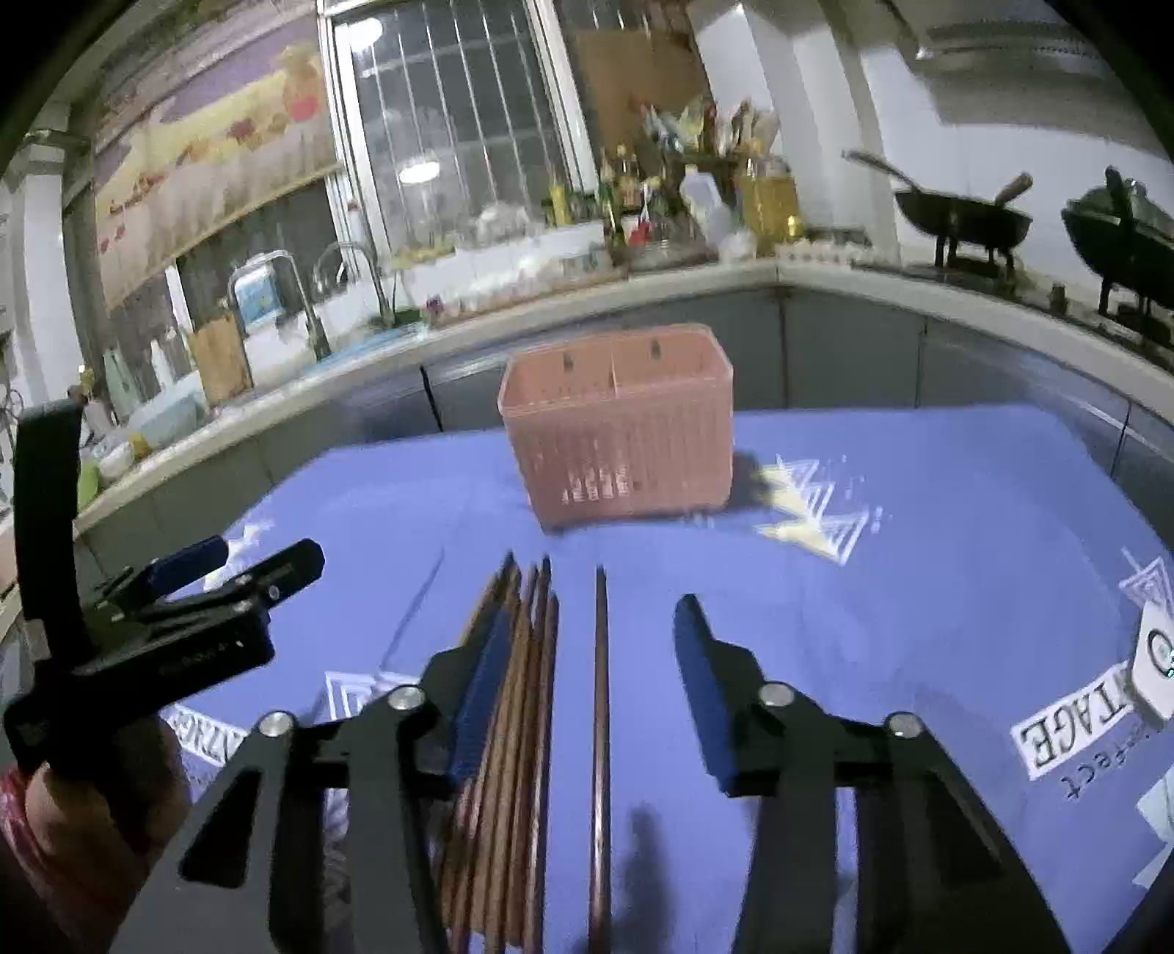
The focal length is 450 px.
Question: how wide the basket is?
Answer: 15.8 cm.

Question: Need the closer of the chopsticks and the basket to the camera.
Answer: The chopsticks.

